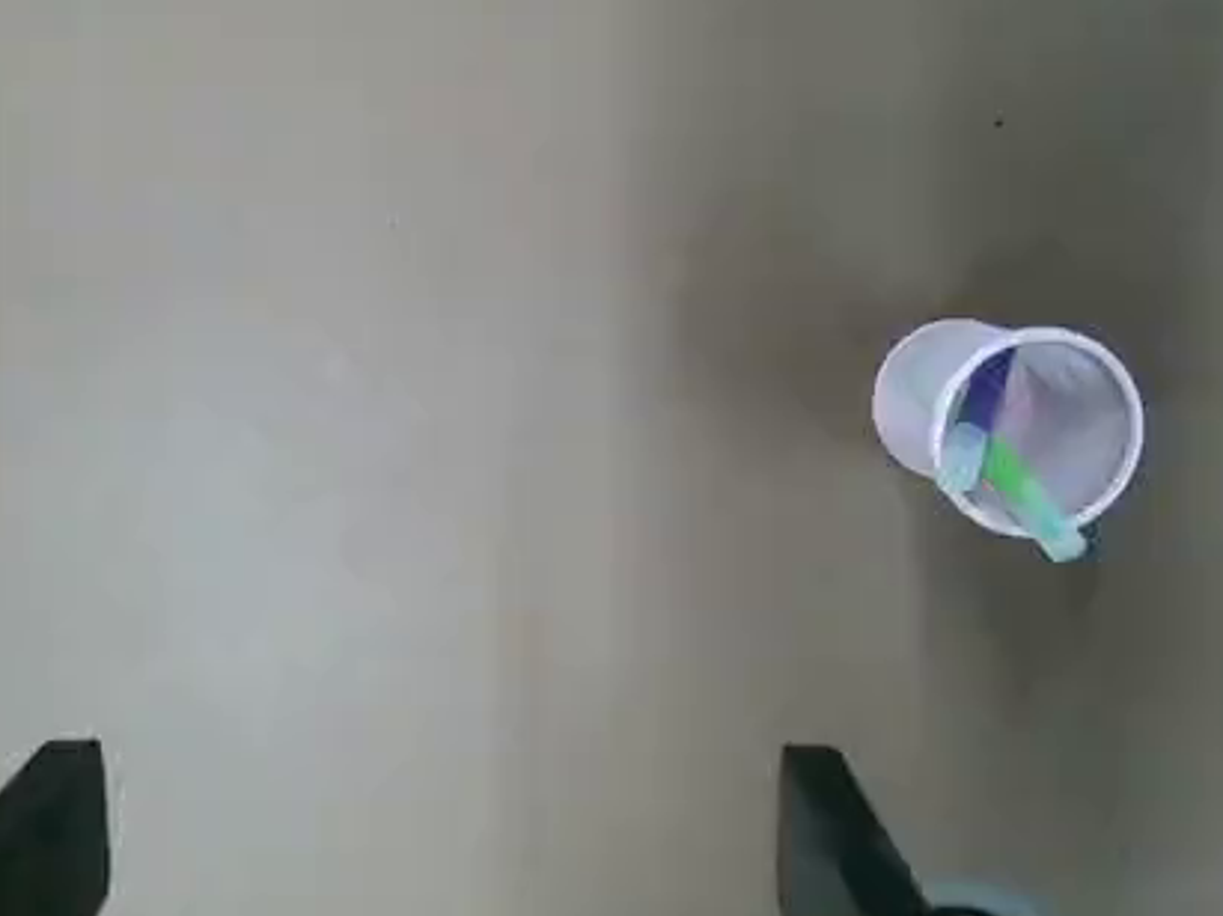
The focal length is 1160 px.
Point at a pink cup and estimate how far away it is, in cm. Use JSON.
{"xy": [923, 391], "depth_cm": 51.2}
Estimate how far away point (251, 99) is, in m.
0.558
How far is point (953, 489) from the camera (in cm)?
48.2
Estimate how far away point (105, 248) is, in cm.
56.9
